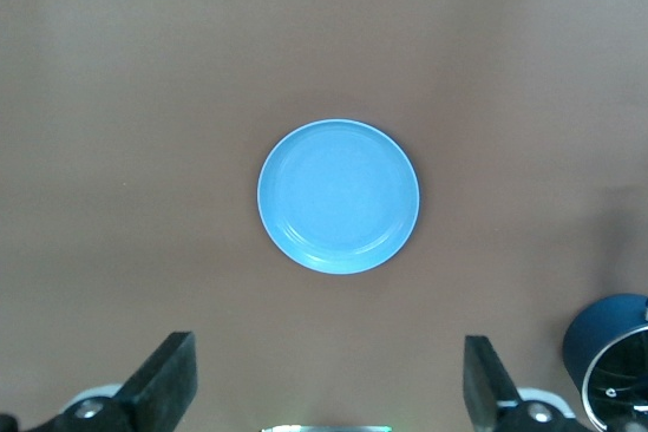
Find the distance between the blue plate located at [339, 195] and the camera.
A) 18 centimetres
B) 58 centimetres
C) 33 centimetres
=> B)
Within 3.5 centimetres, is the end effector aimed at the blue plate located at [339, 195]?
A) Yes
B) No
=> A)
